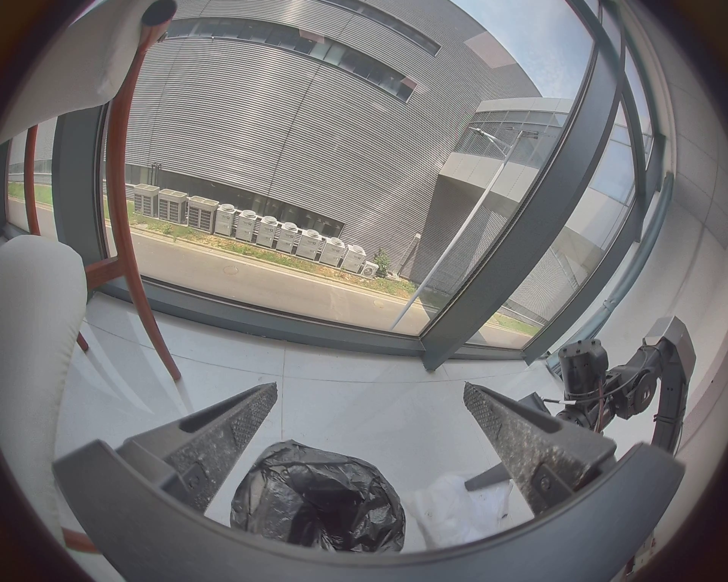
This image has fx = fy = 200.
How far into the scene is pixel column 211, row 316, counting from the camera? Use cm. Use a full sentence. In camera coordinates, pixel column 211, row 316 has a depth of 51.9 cm.
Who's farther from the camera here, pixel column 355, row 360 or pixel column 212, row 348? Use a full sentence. Of the pair pixel column 355, row 360 and pixel column 212, row 348, the one farther out is pixel column 355, row 360.
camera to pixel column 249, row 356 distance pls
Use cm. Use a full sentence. The distance from the camera to pixel column 249, row 356 is 54.2 cm.
